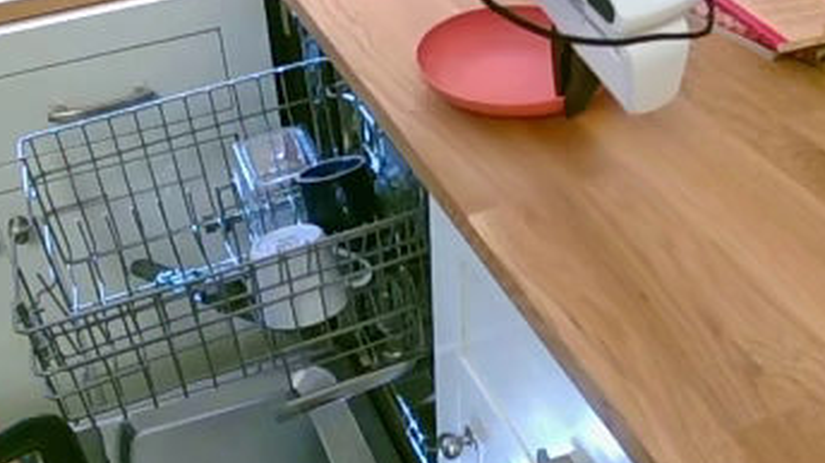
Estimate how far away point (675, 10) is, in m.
0.61
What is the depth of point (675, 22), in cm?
62.7
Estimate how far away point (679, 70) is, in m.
0.65
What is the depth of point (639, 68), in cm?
62.8
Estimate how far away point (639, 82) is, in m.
0.64
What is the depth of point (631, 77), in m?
0.64
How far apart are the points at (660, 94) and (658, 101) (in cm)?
0.7
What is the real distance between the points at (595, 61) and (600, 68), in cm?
0.7
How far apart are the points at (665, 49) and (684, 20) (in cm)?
2.4
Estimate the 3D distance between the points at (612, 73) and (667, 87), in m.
0.04
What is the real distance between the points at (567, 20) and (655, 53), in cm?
10.0
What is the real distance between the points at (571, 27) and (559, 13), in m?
0.02
